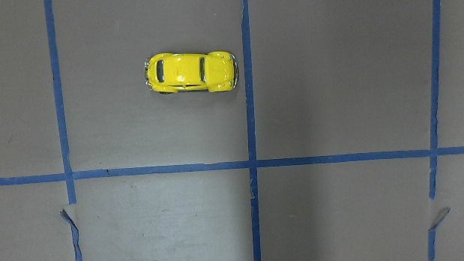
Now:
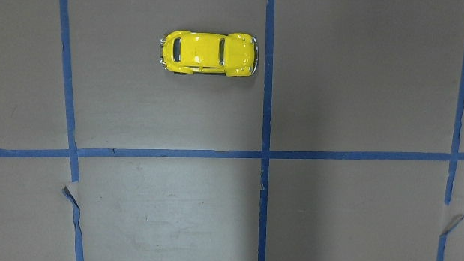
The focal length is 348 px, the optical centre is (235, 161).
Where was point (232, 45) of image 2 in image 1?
[212, 63]
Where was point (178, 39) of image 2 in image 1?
[161, 61]
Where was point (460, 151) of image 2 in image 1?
[439, 146]
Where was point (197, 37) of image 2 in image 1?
[179, 58]
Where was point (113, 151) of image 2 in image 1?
[107, 171]
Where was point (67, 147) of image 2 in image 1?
[62, 171]
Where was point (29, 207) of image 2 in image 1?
[29, 232]
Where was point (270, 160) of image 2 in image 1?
[258, 168]
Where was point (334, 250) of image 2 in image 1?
[328, 252]
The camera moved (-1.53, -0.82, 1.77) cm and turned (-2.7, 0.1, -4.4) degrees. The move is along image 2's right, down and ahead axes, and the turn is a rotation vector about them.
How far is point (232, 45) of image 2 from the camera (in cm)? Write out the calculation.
Same point in image 1: (212, 63)
Lens distortion: small
Corrected for the turn = (212, 63) rotated by (2.7, -0.1, 4.4) degrees = (219, 44)
Parallax in x = 219 − 232 = -13 px
Pixels from centre = 219 − 235 = -16 px
Depth = (focal length × move right − pixels from centre × move ahead) ÷ parallax = (348 × (-1.53) − (-16) × 1.77) ÷ (-13) = (-532.44 − (-28.32)) ÷ (-13) = -504.12 ÷ (-13) = 38.8 cm
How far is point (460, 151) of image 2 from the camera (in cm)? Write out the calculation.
Same point in image 1: (439, 146)
Lens distortion: small
Corrected for the turn = (439, 146) rotated by (2.7, -0.1, 4.4) degrees = (440, 145)
Parallax in x = 440 − 460 = -20 px
Pixels from centre = 440 − 235 = 205 px
Depth = (focal length × move right − pixels from centre × move ahead) ÷ parallax = (348 × (-1.53) − 205 × 1.77) ÷ (-20) = (-532.44 − 362.85) ÷ (-20) = -895.29 ÷ (-20) = 44.8 cm
